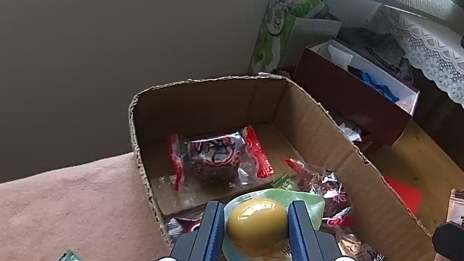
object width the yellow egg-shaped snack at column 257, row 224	2.6 centimeters.
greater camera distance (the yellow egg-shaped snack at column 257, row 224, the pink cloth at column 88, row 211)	The pink cloth.
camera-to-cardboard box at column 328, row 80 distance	68.7 centimeters.
